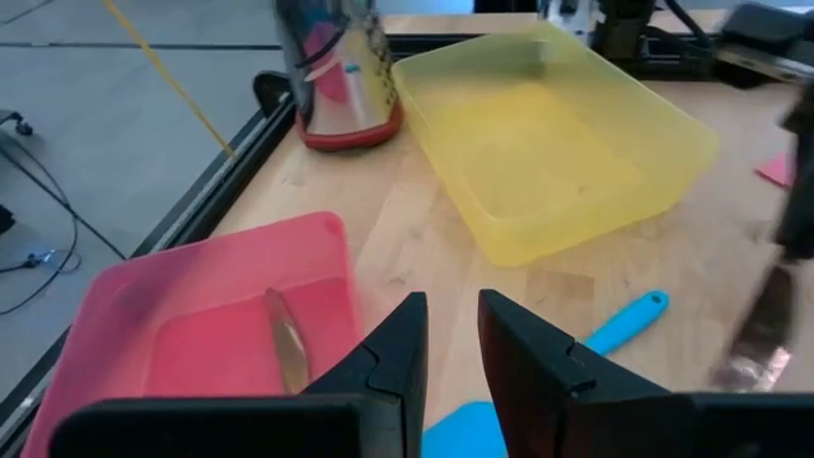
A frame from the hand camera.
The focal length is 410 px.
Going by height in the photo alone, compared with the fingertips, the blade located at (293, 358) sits lower.
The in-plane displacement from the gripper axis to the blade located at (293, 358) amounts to 9.6 centimetres to the left and 13.2 centimetres down.
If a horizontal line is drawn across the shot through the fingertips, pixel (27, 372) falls below it.
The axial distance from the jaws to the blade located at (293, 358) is 15.4 centimetres.
